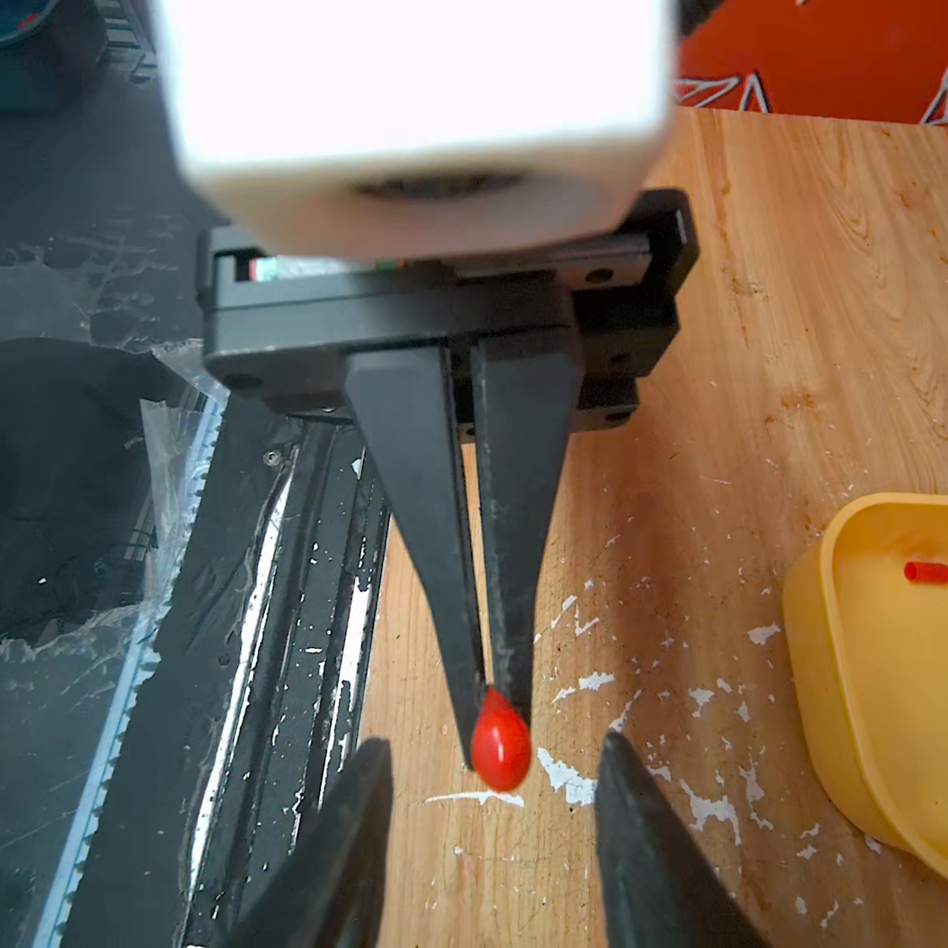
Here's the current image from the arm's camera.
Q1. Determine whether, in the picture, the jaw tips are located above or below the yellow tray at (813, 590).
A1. The jaw tips appear below the yellow tray at (813, 590) in the picture.

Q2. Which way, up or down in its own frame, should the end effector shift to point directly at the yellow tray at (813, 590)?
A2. In the gripper's frame, pointing straight at the yellow tray at (813, 590) requires the gripper to move down.

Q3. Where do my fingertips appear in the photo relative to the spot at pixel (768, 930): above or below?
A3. The fingertips appear above the spot at pixel (768, 930) in the photo.

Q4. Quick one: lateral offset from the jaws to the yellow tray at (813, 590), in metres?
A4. 0.16 metres to the right to line up with the yellow tray at (813, 590).

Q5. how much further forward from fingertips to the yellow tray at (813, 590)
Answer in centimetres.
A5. I'd say 15 centimetres.

